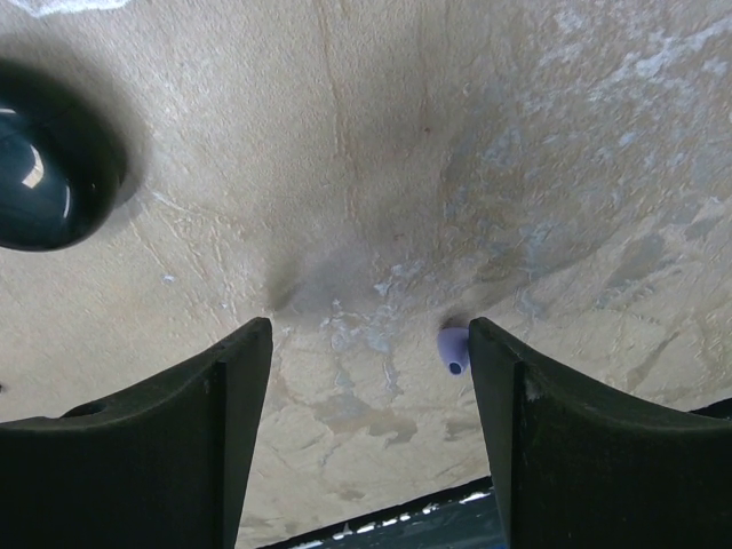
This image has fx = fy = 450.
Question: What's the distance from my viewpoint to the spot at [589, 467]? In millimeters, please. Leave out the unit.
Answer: 67

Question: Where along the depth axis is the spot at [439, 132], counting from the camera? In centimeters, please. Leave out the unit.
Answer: 11.7

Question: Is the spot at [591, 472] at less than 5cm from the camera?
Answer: No.

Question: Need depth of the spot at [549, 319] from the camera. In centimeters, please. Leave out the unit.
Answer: 15.9

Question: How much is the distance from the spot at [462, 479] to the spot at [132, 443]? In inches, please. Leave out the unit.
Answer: 7.9

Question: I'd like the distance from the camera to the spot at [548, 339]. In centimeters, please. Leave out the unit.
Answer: 16.5

